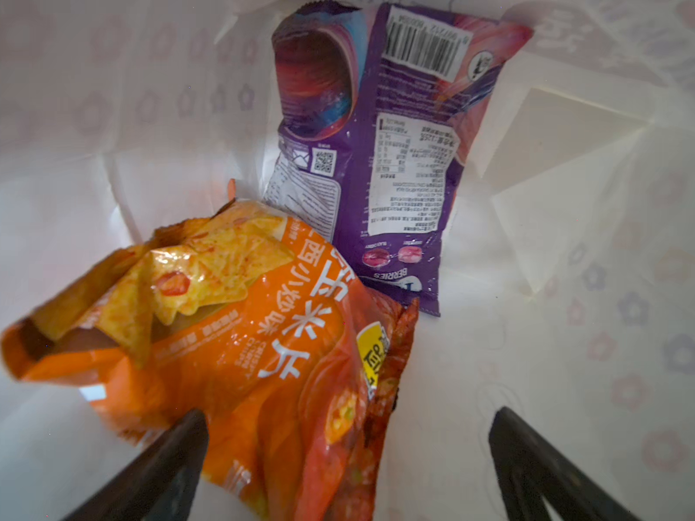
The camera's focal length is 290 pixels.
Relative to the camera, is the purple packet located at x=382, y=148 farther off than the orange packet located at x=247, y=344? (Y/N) Y
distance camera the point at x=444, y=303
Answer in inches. Close to 7.8 inches.
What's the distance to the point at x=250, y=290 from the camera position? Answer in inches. Maybe 5.2 inches.
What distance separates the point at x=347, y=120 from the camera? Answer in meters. It's 0.158 meters away.
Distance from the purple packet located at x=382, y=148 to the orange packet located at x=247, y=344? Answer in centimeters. About 11.7 centimeters.
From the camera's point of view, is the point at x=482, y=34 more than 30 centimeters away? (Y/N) N
